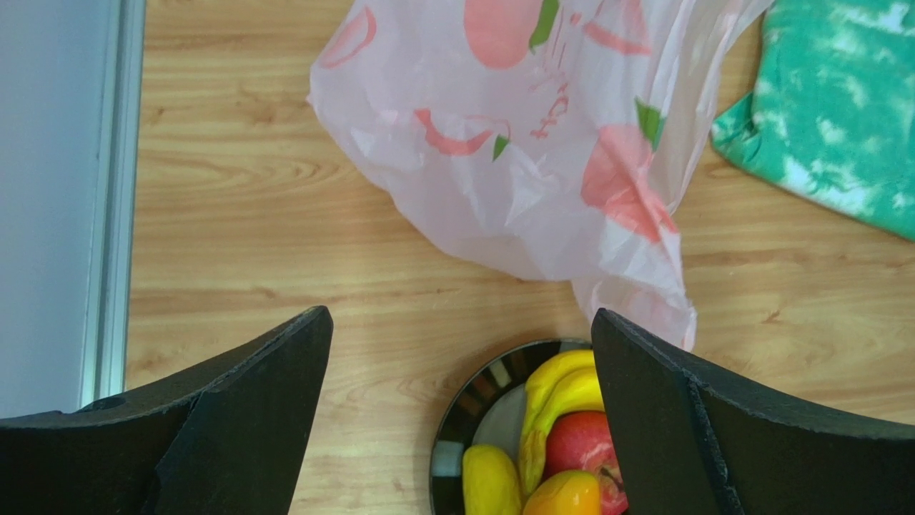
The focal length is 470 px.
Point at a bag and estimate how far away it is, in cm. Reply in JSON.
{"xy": [497, 104], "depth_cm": 32.4}
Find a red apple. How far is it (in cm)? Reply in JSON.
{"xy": [580, 444], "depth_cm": 34.5}
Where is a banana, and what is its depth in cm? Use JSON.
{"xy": [576, 392], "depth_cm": 35.7}
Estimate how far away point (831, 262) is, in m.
0.481
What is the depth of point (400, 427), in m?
0.398
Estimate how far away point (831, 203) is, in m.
0.474
